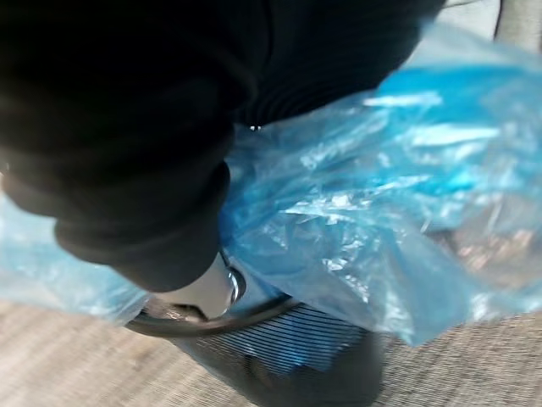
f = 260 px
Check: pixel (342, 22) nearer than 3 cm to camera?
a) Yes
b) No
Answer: b
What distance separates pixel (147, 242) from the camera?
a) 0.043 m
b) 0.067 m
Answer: b
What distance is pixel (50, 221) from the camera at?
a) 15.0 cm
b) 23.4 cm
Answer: a
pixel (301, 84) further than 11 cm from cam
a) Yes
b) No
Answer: b
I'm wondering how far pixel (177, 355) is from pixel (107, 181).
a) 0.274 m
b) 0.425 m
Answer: b
